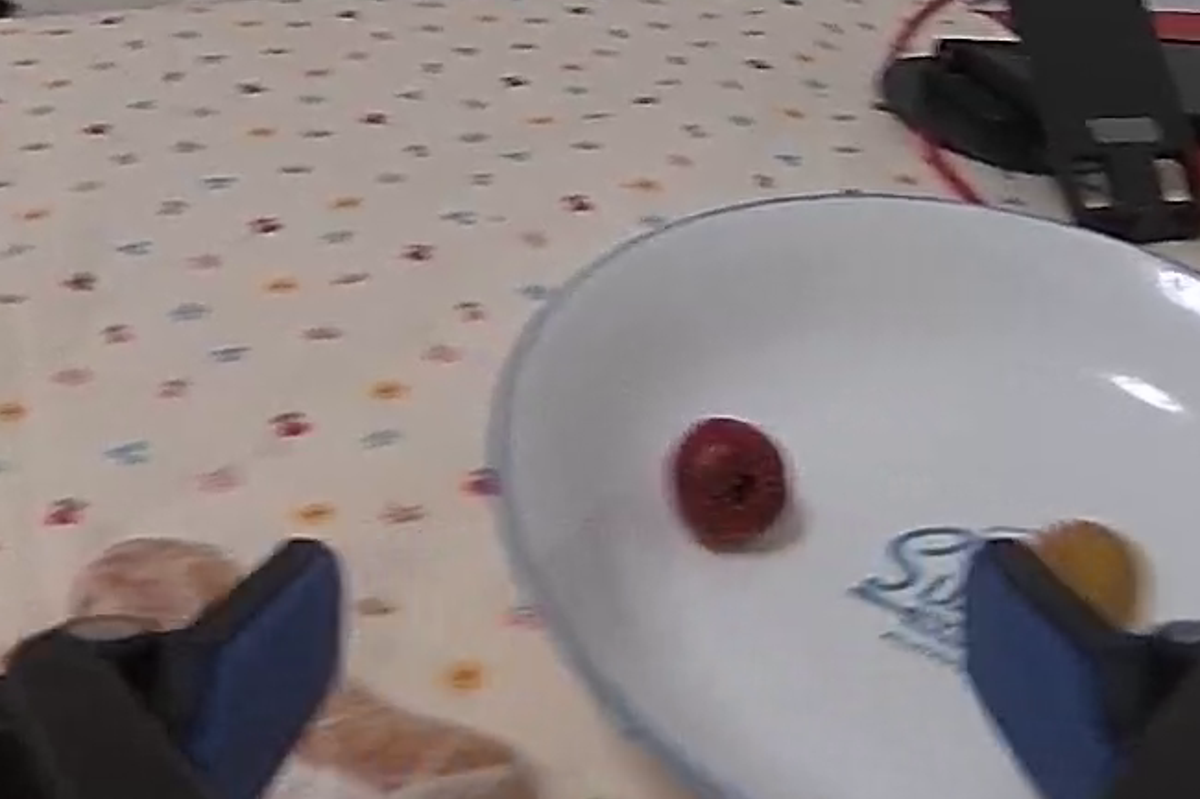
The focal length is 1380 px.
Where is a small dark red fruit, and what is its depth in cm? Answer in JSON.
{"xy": [728, 475], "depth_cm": 26.4}
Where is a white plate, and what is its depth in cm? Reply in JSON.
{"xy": [953, 375], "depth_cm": 32.4}
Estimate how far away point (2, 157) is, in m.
0.380
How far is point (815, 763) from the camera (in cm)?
23.0
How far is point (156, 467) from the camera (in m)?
0.276
